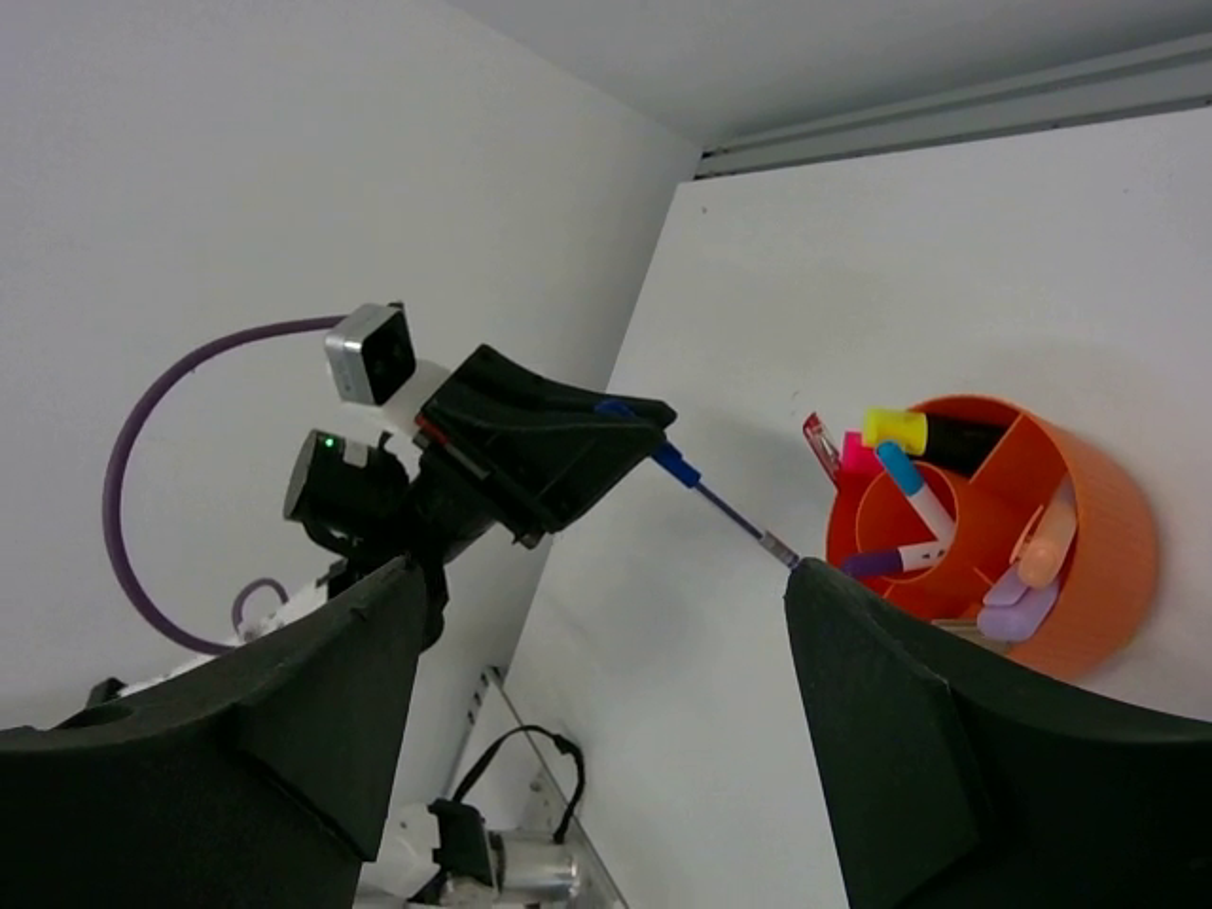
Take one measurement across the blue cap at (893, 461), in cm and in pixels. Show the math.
Real span ≈ 3.2 cm
Edges: (880, 443), (917, 491)
Apparent span = √((917 − 880)² + (491 − 443)²) = 61 px
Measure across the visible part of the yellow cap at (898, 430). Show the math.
Real span ≈ 3.4 cm
Edges: (864, 424), (927, 435)
Apparent span = √((927 − 864)² + (435 − 424)²) = 64 px
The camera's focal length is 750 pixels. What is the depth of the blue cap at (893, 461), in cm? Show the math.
Distance = focal length × real span ÷ apparent span = 750 × 3.2 ÷ 61 = 39.3 cm
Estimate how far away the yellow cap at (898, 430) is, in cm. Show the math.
Distance = focal length × real span ÷ apparent span = 750 × 3.4 ÷ 64 = 39.8 cm
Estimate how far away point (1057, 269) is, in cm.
46.6
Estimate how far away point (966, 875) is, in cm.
7.6
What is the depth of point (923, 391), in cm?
53.1
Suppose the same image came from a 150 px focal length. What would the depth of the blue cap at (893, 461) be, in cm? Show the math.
Distance = focal length × real span ÷ apparent span = 150 × 3.2 ÷ 61 = 7.9 cm
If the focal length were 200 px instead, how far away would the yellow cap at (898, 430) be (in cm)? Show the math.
Distance = focal length × real span ÷ apparent span = 200 × 3.4 ÷ 64 = 10.6 cm
